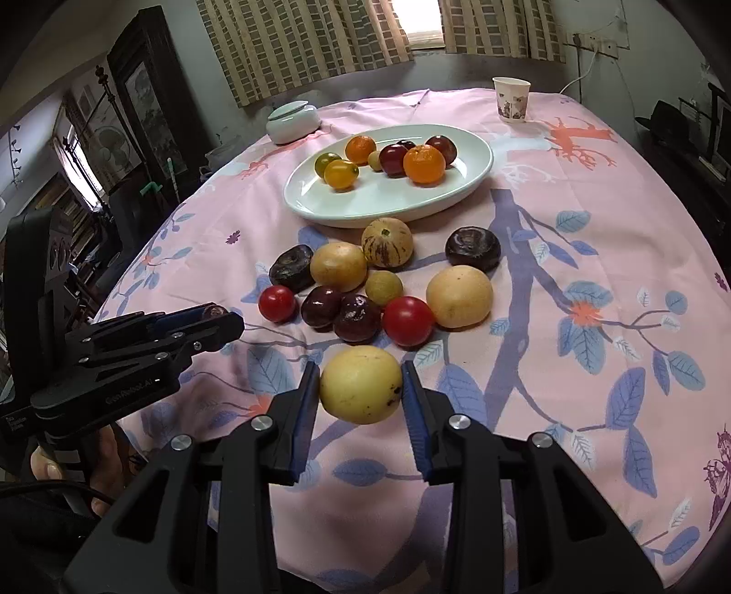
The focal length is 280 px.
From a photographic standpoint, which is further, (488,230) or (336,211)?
(336,211)

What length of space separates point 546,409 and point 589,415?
3.0cm

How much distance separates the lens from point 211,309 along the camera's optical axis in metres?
0.183

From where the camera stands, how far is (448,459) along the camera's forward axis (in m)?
0.063

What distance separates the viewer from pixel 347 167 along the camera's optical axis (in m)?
0.307

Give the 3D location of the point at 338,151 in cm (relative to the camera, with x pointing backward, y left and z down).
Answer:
(-38.5, 3.6, -22.2)

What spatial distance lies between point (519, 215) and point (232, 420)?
289 millimetres

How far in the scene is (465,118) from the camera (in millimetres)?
433

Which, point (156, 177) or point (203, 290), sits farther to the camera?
point (156, 177)

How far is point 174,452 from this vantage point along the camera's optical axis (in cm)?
5.4

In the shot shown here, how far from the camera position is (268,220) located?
0.354 m

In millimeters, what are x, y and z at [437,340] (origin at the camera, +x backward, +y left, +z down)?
(-178, -49, 28)

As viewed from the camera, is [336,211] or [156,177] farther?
[156,177]

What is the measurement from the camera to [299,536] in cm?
10.2

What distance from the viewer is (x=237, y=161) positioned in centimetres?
59.2

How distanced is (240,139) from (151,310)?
112.5 centimetres

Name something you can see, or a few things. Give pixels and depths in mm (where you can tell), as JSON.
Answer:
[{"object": "tabletop", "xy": [594, 192]}, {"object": "pale yellow fruit", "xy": [361, 385], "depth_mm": 107}]

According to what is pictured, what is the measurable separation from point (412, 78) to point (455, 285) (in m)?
1.216
